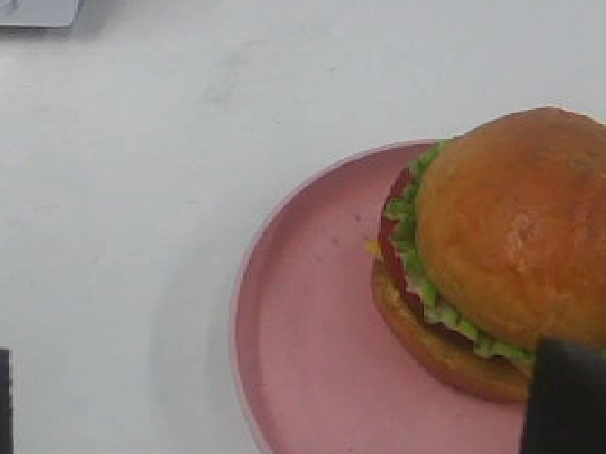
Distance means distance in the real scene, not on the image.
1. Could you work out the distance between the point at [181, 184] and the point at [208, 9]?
About 143 millimetres
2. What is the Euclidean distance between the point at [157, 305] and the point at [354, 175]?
About 112 millimetres
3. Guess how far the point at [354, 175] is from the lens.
About 435 millimetres
